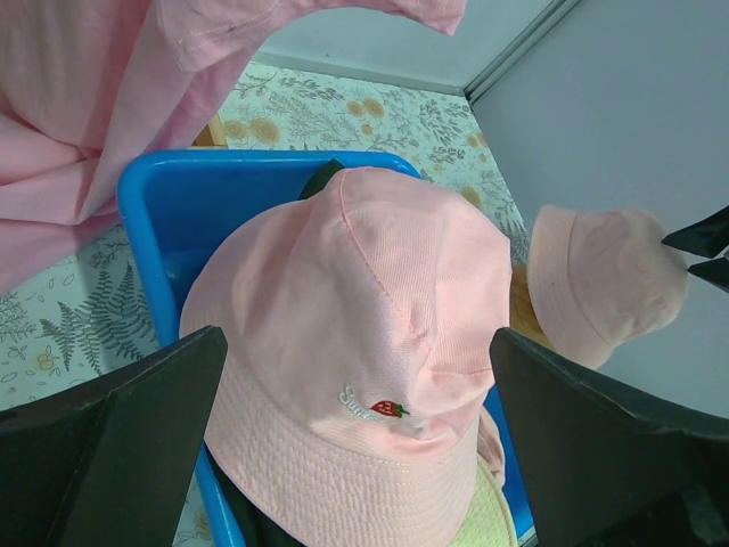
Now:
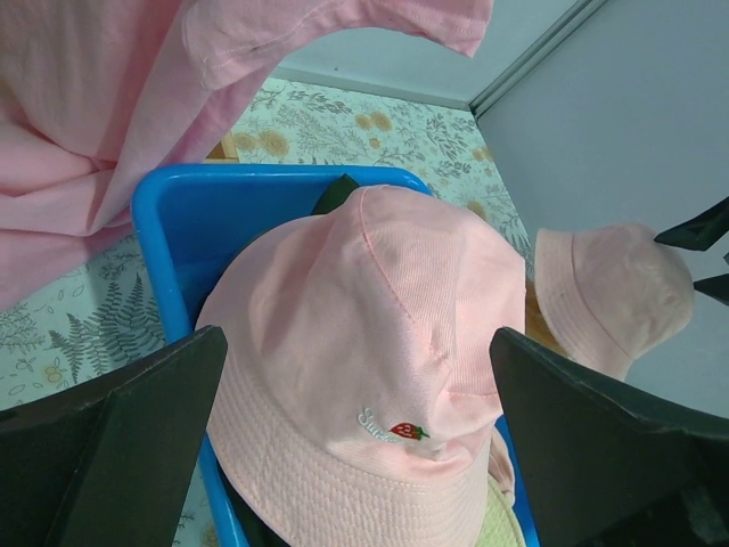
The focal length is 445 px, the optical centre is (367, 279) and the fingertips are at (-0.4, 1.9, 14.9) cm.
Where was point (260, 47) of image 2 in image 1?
[236, 27]
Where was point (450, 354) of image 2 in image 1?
[430, 333]
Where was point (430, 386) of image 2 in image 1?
[409, 363]
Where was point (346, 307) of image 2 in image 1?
[326, 286]
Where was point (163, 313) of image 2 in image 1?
[150, 299]
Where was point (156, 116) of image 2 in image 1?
[138, 102]
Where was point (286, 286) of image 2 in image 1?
[268, 268]
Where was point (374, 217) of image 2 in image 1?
[354, 197]
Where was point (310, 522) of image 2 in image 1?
[296, 500]
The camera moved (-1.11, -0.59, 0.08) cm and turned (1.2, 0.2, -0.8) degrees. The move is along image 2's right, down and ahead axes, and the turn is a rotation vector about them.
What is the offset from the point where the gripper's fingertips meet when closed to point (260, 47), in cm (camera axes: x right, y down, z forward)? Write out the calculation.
In image 1: (236, 27)
Lens distortion: small
With the camera's turn undone = (236, 27) rotated by (-1.2, -0.2, 0.8) degrees = (239, 37)
Shift in x = 239 − 260 = -21 px
Pixels from centre = 239 − 367 = -128 px
Depth = (focal length × move right − pixels from centre × move ahead) / shift = (445 × (-1.11) − (-128) × 0.08) / (-21) = (-493.95 − (-10.24)) / (-21) = -483.71 / (-21) = 23.0 cm
Right of the camera ≈ -5.6 cm
Down from the camera ≈ -12.2 cm
From the fingertips = (right, down, depth) − fingertips = (-5.6, -12.2, 23.0) − (-0.4, 1.9, 14.9) = (-5.2, -14.1, 8.1) cm
If I closed now, would that point be between the fingertips? no
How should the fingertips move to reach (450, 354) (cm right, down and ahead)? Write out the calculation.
In image 1: (430, 333)
Lens distortion: small
With the camera's turn undone = (430, 333) rotated by (-1.2, -0.2, 0.8) degrees = (428, 343)
Shift in x = 428 − 450 = -22 px
Pixels from centre = 428 − 367 = 61 px
Depth = (focal length × move right − pixels from centre × move ahead) / shift = (445 × (-1.11) − 61 × 0.08) / (-22) = (-493.95 − 4.88) / (-22) = -498.83 / (-22) = 22.7 cm
Right of the camera = (x − centre x) × depth / focal length = (450 − 367) × 22.7 / 445 = 4.2 cm
Down from the camera = (y − centre y) × depth / focal length = (354 − 279) × 22.7 / 445 = 3.8 cm
From the fingertips = (right, down, depth) − fingertips = (4.2, 3.8, 22.7) − (-0.4, 1.9, 14.9) = (4.6, 1.9, 7.8) cm
If I closed now, would that point be between the fingertips? no
